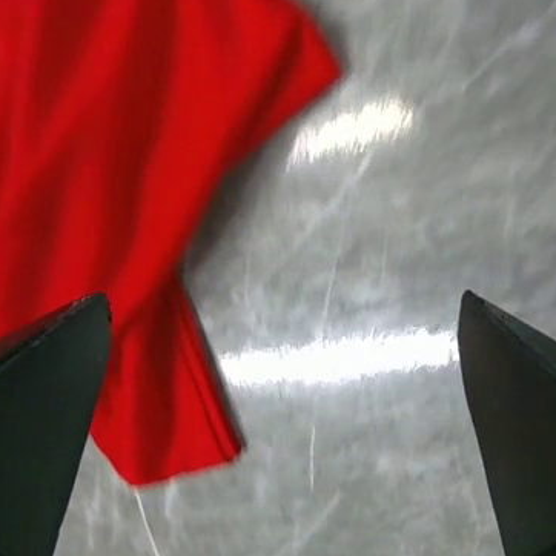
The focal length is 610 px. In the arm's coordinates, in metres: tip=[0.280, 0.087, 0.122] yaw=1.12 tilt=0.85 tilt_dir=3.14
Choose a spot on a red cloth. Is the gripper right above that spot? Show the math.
Red cloth: at (36, 77)
Spot straight below the gripper: (411, 248)
Gap right in the image ≈ -0.141 m
Gap up in the image ≈ 0.069 m
Image right, in the arm's axes = (cos(yaw), sin(yaw)) = (cos(1.12), sin(1.12)) = (0.436, 0.900)
Image up, in the arm's axes = (-sin(yaw), cos(yaw)) = (-0.900, 0.436)
Move = gap right * image right + gap up * image up = -0.141 * (0.436, 0.900) + 0.069 * (-0.900, 0.436) = (-0.124, -0.097) m
New position = tip + move = (0.280, 0.087) + (-0.124, -0.097) = (0.156, -0.010) m
Distance to move = sqrt((-0.124)^2 + (-0.097)^2) = 0.157 m
Lined up (within 0.02 m)? 0.157 >= 0.02, so no
